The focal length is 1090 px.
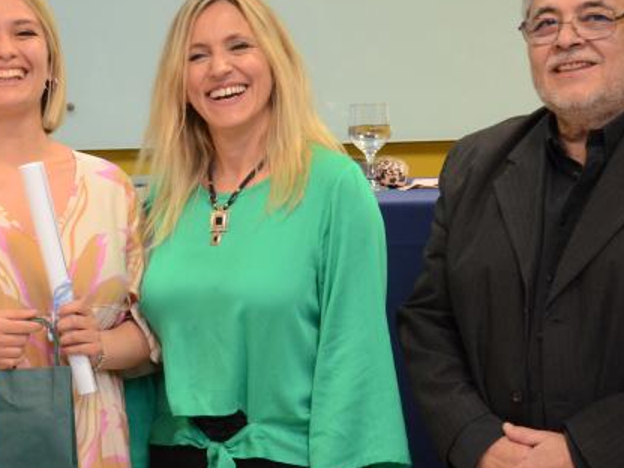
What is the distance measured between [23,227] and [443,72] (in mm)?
3763

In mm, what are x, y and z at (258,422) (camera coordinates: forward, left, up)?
(1883, 92, -326)

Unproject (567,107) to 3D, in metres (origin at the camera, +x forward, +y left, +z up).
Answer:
(1.85, -0.41, 0.21)

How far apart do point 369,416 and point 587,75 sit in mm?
660

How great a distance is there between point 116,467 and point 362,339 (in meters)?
0.51

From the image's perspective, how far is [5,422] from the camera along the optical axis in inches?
69.8

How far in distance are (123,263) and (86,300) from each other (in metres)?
0.11

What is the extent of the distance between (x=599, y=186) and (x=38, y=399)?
0.98 metres

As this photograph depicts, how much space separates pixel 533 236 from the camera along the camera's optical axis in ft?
6.09

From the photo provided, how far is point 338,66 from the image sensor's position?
540 cm

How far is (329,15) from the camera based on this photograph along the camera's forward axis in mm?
5346

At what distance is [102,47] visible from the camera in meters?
5.27

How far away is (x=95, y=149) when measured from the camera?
17.6 feet

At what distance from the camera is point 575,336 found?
1.79 m

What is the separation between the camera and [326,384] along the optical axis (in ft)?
6.11

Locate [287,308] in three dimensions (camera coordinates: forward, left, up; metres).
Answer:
(1.86, 0.04, -0.13)

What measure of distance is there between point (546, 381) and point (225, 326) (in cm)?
53

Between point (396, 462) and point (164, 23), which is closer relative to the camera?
point (396, 462)

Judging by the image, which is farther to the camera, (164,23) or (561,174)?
(164,23)

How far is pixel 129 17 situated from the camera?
17.3 ft

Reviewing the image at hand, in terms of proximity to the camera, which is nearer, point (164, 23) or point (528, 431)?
point (528, 431)
